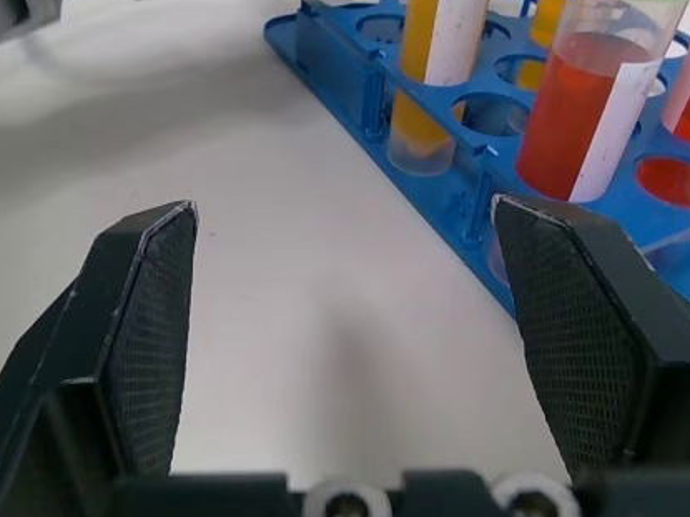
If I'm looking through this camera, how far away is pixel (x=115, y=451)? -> I'd estimate 0.066 m.
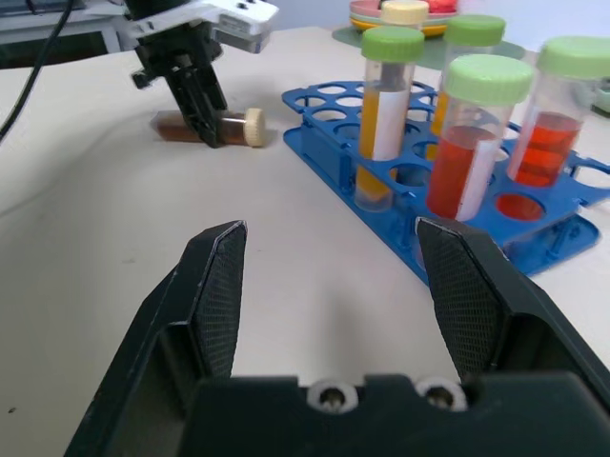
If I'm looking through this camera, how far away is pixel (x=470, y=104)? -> I'd estimate 0.161 m.
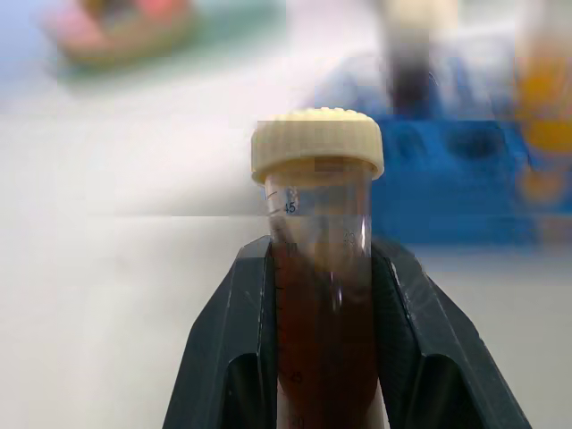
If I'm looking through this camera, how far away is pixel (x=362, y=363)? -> I'd estimate 0.078 m.
